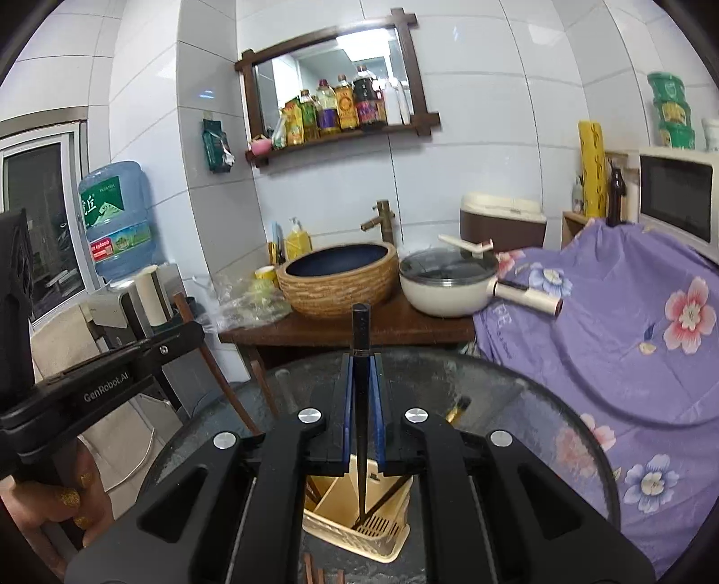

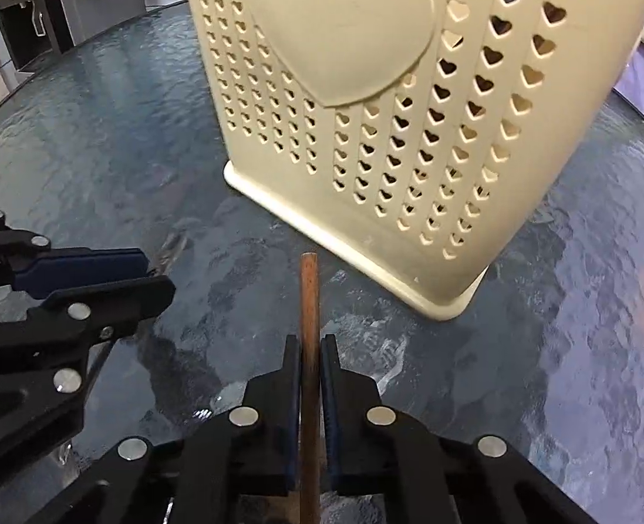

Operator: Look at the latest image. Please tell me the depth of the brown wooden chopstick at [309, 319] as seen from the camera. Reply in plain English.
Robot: The camera is 12.8 cm from the brown wooden chopstick at [309, 319].
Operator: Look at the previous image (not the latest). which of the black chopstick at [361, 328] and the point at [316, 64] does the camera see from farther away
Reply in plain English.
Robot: The point at [316, 64] lies farther out.
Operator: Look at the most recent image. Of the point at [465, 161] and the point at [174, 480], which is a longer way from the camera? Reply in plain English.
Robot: It's the point at [465, 161].
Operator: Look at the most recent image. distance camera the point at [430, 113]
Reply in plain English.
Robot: Roughly 8.1 cm from the viewpoint.
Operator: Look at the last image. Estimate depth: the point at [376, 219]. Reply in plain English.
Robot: It's about 12.5 cm away.
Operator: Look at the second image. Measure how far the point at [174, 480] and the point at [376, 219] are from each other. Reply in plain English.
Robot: Roughly 10.1 cm.
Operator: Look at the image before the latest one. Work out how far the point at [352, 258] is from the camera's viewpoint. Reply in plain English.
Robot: Estimated at 100.9 cm.
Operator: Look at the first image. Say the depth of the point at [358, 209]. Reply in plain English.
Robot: Depth: 105.5 cm.
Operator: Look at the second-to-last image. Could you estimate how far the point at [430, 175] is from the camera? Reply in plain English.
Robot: 94.9 cm, roughly.
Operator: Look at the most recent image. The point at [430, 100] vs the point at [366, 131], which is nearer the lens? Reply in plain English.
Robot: The point at [430, 100], I think.
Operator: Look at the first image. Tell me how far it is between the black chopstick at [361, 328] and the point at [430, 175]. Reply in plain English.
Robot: I get 97.8 cm.
